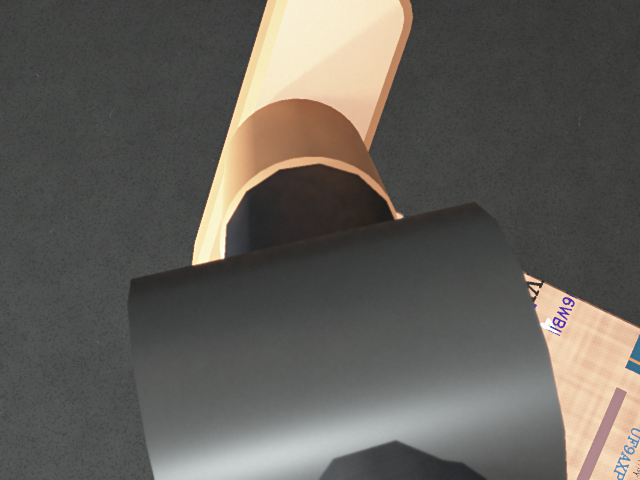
Q1. Could you tell me how far apart the surface at (298,291) and the surface at (0,289) really are in meters? Leave out the unit.
A1. 1.31

Q2. From this vantage point, how far off is the surface at (417,3) in meters? Leave out the unit.
A2. 1.54

Q3. Find the depth of the surface at (43,378). In meters, please. Leave out the unit.
A3. 1.33

